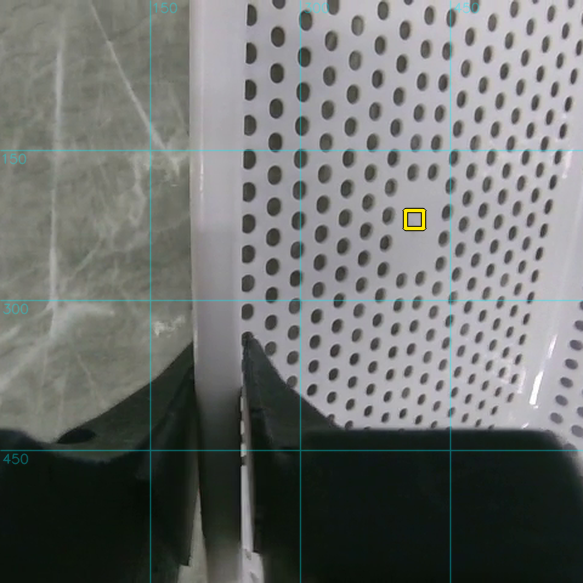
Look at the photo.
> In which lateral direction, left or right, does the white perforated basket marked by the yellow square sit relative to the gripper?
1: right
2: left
1: right
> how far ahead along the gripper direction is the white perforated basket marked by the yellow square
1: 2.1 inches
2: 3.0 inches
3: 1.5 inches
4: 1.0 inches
2: 3.0 inches
